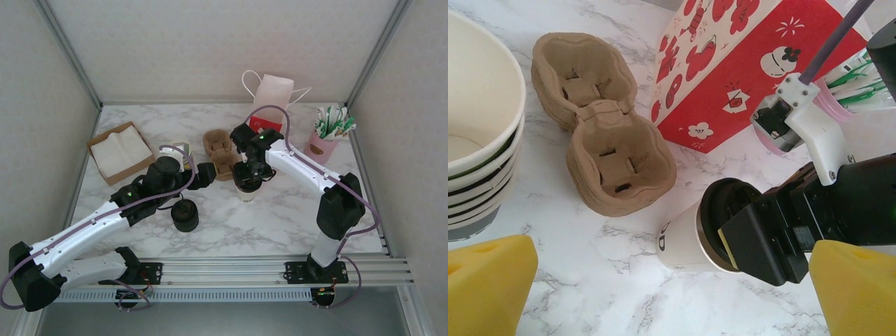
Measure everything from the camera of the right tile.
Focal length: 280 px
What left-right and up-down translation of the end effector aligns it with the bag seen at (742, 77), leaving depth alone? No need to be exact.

Needs 8 cm right and 1 cm up to point at the bag seen at (742, 77).

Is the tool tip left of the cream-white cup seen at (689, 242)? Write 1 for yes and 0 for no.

1

